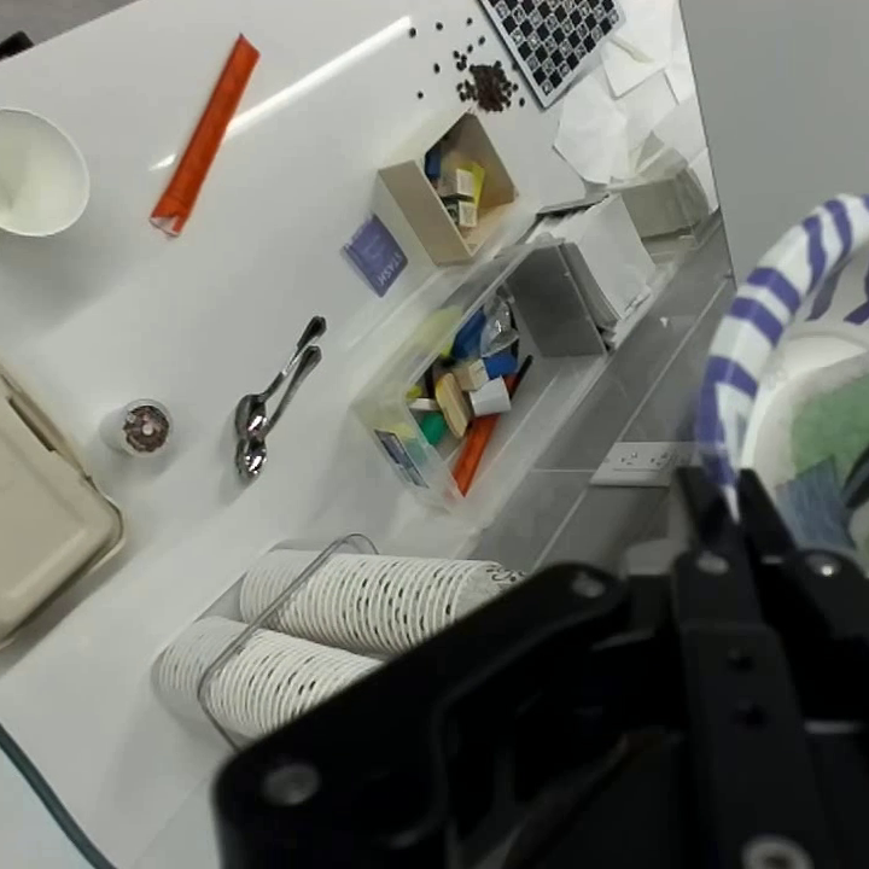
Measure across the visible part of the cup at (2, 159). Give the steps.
Physical span ≈ 8.4 cm
Opposite edges: (0, 110), (6, 233)
Apparent span = √((6 − 0)² + (233 − 110)²) = 123 px
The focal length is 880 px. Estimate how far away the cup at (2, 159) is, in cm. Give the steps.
Depth = focal length × physical span ÷ apparent span = 880 × 8.4 ÷ 123 = 60.1 cm
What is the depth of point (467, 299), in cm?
108.7
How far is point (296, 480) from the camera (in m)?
0.931
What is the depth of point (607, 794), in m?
0.087
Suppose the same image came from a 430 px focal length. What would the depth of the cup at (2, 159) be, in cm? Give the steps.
Depth = focal length × physical span ÷ apparent span = 430 × 8.4 ÷ 123 = 29.4 cm
